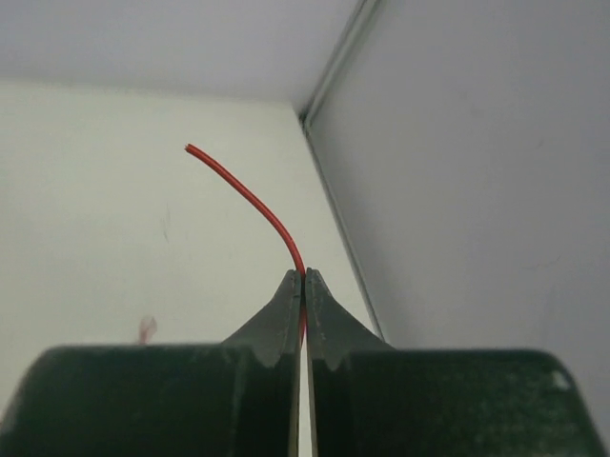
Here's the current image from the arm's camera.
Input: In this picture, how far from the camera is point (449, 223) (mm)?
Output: 532mm
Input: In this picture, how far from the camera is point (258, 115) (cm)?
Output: 81.0cm
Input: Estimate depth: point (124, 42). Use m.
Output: 0.578m
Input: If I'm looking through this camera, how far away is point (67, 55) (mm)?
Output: 568mm
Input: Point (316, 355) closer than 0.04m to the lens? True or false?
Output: False
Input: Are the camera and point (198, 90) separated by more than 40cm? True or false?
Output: True
